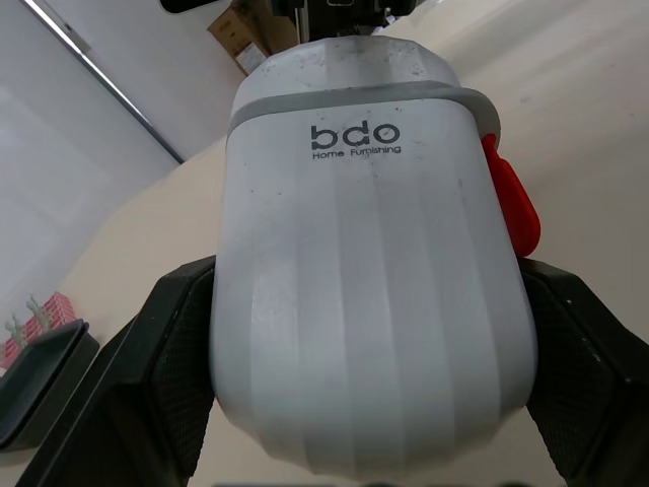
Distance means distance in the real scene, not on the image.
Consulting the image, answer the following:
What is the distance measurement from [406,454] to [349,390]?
0.046 feet

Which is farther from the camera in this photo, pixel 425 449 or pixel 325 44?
pixel 325 44

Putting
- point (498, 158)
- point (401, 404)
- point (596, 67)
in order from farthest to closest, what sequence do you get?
point (596, 67) > point (498, 158) > point (401, 404)

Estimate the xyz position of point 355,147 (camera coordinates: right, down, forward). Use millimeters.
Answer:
(6, -21, 84)

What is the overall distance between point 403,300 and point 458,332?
10 millimetres

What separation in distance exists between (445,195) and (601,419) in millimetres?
44

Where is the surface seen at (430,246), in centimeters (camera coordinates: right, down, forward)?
(1.9, 0.0, 7.1)

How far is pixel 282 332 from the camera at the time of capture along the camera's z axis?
6.7 centimetres

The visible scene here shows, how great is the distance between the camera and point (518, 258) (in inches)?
3.42

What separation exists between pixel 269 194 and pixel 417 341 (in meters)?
0.04

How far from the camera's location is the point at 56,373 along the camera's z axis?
1.067ft

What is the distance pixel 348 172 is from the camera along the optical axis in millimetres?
81

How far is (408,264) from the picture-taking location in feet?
0.23

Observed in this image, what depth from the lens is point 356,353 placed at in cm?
6.4

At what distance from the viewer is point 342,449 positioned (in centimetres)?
6.3

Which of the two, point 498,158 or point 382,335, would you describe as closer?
point 382,335

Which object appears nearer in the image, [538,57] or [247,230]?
[247,230]

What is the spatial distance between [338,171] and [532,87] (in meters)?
0.23

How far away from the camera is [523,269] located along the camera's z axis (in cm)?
8.0

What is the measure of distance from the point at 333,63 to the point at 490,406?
88 mm

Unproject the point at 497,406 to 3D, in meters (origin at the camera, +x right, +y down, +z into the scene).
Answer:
(0.028, 0.026, 0.064)

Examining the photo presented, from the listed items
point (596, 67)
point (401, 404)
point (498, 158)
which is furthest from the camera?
point (596, 67)

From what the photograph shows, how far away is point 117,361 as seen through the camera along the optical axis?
60mm
